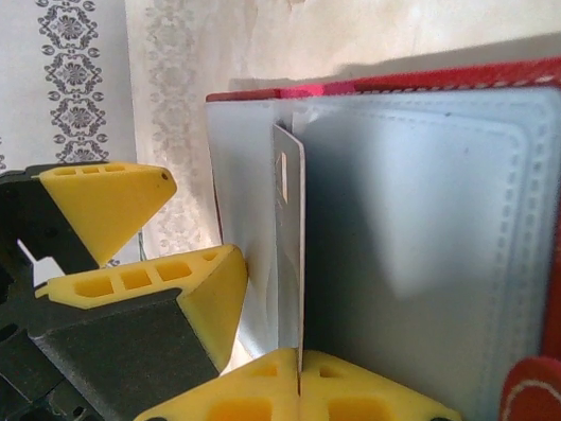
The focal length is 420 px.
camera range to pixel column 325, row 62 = 10.3cm
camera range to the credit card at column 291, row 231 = 10.2cm
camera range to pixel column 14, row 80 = 56.2cm
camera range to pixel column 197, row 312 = 12.4cm
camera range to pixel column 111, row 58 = 59.6cm
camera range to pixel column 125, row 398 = 12.0cm
